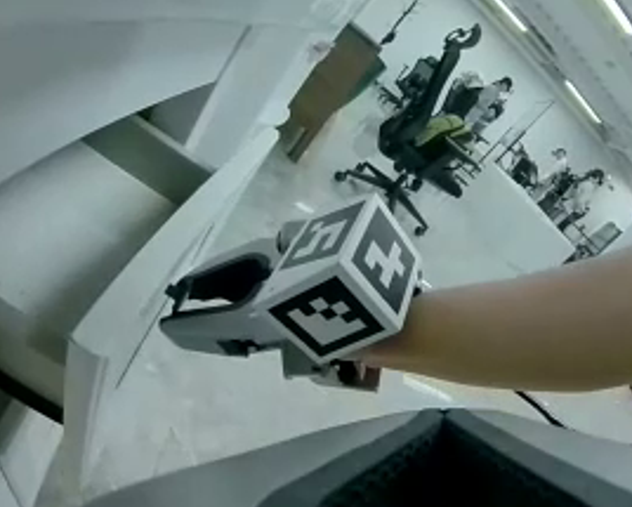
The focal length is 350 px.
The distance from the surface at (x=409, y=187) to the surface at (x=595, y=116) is 14.4 feet.
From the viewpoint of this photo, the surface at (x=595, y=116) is 13.5 feet away.
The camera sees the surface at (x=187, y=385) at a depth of 2.8 feet.
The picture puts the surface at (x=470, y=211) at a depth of 11.7 feet.
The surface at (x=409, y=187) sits 7.2 feet from the camera.
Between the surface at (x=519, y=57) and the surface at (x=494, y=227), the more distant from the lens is the surface at (x=519, y=57).
